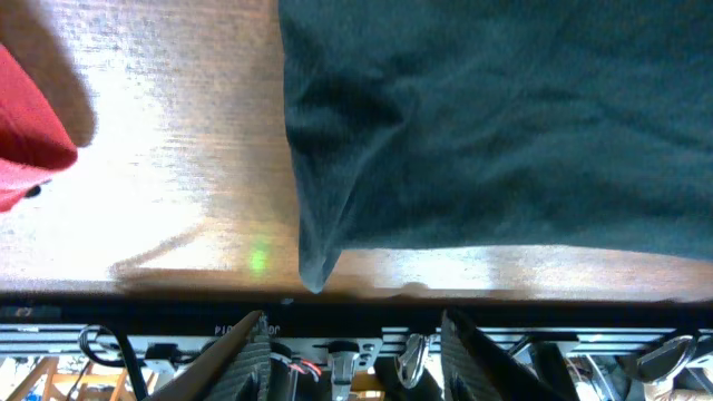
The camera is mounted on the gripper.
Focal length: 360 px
1. From the tips of the fingers, how far forward along the approach axis is the black garment at (498, 120)? Report lengths in millimetres.
85 mm
2. To aim the TCP right at the red cloth at (38, 149), is that up or down in the image?
up
3. How far do you have to raise or lower the gripper, in its own frame, to point straight at the black garment at (498, 120)? Report lengths in millimetres.
35 mm up
4. Please say whether the red cloth at (38, 149) lies to the right of the robot's hand. Reply YES or NO.
NO
5. Which direction, left or right, aligns the end effector with the black garment at (498, 120)?
right
